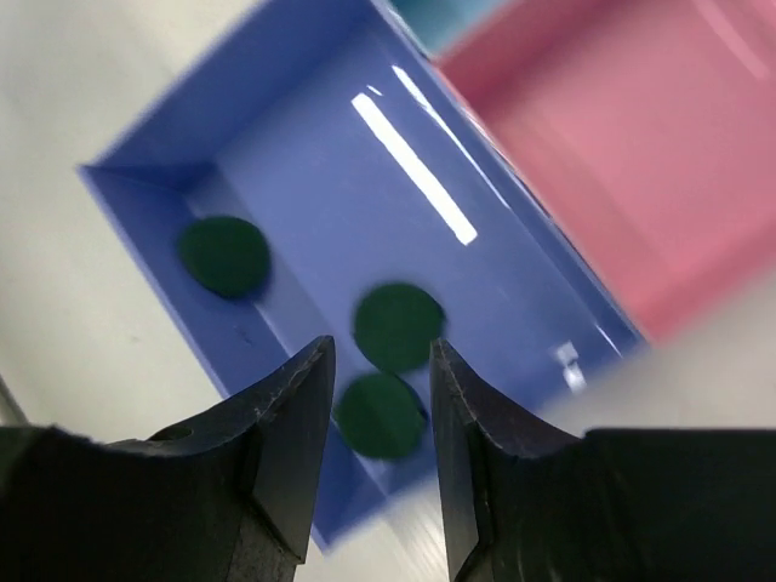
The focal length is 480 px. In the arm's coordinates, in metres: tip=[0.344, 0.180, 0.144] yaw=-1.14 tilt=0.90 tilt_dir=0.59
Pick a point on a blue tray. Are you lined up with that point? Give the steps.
Blue tray: pixel (313, 130)
Spot straight below the gripper: (431, 324)
Offset right in the image ≈ -0.072 m
Offset up in the image ≈ 0.114 m
Image right, in the arm's axes = (cos(yaw), sin(yaw)) = (cos(-1.14), sin(-1.14)) = (0.418, -0.909)
Image up, in the arm's axes = (-sin(yaw), cos(yaw)) = (0.909, 0.418)
Move = offset right × image right + offset up × image up = -0.072 × (0.418, -0.909) + 0.114 × (0.909, 0.418) = (0.074, 0.113) m
Target = tip + move = (0.344, 0.180) + (0.074, 0.113) = (0.418, 0.293) m
Length of the move = √(0.074² + 0.113²) = 0.135 m
Lined up (within 0.02 m)? 0.135 ≥ 0.02, so no
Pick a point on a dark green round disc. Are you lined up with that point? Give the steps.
Dark green round disc: pixel (222, 249)
Spot straight below the gripper: (431, 324)
Offset right in the image ≈ -0.119 m
Offset up in the image ≈ 0.042 m
Image right, in the arm's axes = (cos(yaw), sin(yaw)) = (cos(-1.14), sin(-1.14)) = (0.418, -0.909)
Image up, in the arm's axes = (-sin(yaw), cos(yaw)) = (0.909, 0.418)
Move = offset right × image right + offset up × image up = -0.119 × (0.418, -0.909) + 0.042 × (0.909, 0.418) = (-0.012, 0.126) m
Target = tip + move = (0.344, 0.180) + (-0.012, 0.126) = (0.332, 0.306) m
Length of the move = √((-0.012)² + 0.126²) = 0.127 m
Lined up (within 0.02 m)? 0.127 ≥ 0.02, so no
